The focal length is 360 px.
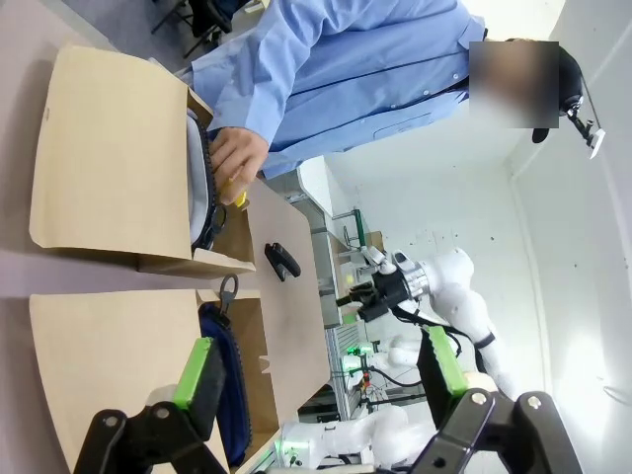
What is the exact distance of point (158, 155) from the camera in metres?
0.36

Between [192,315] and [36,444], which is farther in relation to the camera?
[192,315]

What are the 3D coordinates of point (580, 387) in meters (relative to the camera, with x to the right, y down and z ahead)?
(2.495, 1.371, 2.525)

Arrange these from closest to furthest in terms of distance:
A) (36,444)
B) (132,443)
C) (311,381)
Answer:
(132,443) < (36,444) < (311,381)

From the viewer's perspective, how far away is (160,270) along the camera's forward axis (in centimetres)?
43.0

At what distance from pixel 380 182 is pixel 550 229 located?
1.95 m

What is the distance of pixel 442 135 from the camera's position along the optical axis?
3.24 metres

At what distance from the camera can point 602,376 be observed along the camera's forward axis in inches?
86.03

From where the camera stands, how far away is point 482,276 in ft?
11.65

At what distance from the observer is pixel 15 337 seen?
8.76 inches

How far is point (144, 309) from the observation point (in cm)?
31.5

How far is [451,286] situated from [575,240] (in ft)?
8.88

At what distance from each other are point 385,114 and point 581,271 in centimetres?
289.1

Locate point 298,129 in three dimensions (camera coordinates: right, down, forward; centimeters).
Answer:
(-3.9, -25.9, 80.0)

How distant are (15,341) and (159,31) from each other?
216.1 cm

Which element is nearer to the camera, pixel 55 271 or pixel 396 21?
pixel 55 271

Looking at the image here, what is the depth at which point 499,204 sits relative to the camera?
365.5 centimetres

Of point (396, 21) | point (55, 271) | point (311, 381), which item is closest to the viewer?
point (55, 271)

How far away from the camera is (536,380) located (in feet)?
10.36

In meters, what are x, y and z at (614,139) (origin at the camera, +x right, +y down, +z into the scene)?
(2.158, -0.740, 1.860)

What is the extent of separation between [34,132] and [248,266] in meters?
0.35

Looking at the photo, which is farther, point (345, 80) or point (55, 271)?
point (345, 80)

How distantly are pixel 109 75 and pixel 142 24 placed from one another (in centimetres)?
183.9
